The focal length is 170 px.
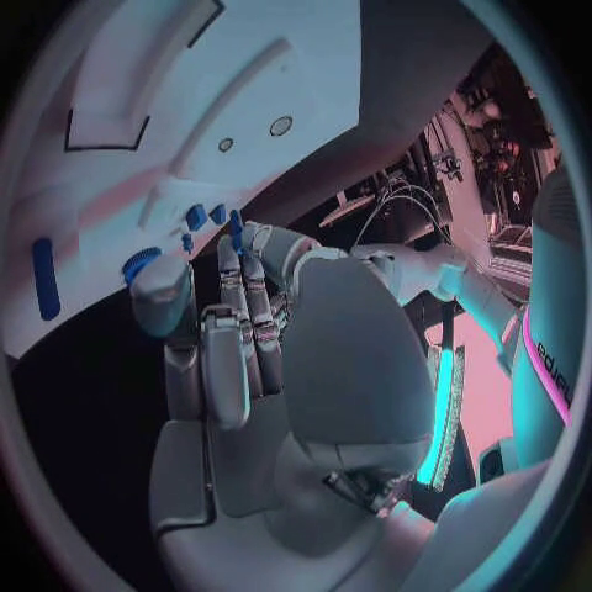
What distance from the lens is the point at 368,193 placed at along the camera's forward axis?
1.265 m

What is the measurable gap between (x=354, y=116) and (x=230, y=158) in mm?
158

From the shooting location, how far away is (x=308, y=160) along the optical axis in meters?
0.225

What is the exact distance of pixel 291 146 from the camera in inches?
6.43

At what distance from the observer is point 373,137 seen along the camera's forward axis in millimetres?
228

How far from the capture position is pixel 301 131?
14.4 centimetres

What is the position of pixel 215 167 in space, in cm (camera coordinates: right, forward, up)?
(-7.0, 12.5, 9.3)

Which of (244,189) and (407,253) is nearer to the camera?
(244,189)

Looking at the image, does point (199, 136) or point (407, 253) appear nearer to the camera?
point (199, 136)

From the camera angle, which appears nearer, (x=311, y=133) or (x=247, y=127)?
(x=247, y=127)

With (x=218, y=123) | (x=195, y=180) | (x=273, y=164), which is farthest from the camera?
(x=273, y=164)

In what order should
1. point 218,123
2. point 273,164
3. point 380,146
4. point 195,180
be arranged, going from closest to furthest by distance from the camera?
1. point 218,123
2. point 195,180
3. point 273,164
4. point 380,146

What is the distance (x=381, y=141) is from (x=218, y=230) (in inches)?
14.21

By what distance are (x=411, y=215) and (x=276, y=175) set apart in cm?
139.7

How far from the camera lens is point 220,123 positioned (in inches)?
3.36

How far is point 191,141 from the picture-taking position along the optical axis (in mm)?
86

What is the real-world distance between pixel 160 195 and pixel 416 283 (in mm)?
462

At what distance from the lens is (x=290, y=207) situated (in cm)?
44.9

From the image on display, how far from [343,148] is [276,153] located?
0.472ft

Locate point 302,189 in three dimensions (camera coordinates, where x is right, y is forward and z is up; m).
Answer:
(0.025, 0.346, 0.190)

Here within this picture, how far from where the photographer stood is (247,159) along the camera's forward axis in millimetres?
143

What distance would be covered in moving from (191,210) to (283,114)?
0.125 meters

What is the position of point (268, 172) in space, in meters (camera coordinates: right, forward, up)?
(-0.031, 0.195, 0.129)
